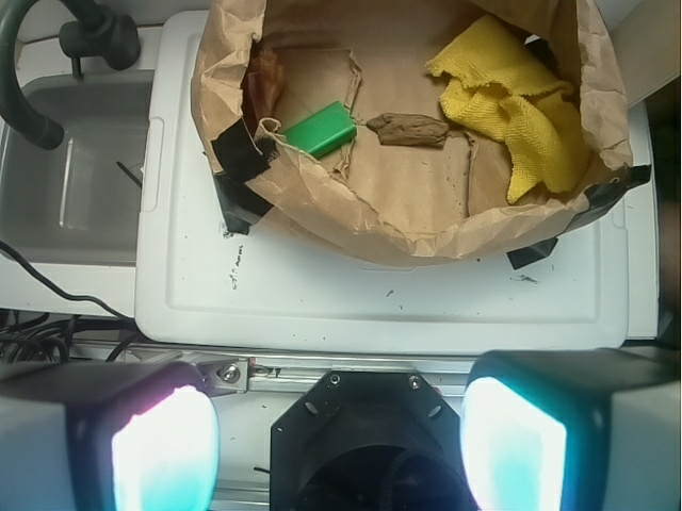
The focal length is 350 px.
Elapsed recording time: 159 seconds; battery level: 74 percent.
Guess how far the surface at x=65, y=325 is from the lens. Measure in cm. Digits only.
28.6
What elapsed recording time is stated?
159 seconds.
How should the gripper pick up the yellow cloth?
Pinch a raised fold and lift gently.
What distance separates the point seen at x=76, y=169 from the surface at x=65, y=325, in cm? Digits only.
13.7
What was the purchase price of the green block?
The photo cannot show its price.
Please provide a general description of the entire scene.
An open brown paper bag, with black tape on its rim, rests on a white plastic surface and holds a yellow cloth, a green block and a rough brown object. A grey basin with a dark faucet is at the upper left, with black cables below it. Parts of the gripper, including two brightly lit ends, are visible along the bottom edge.
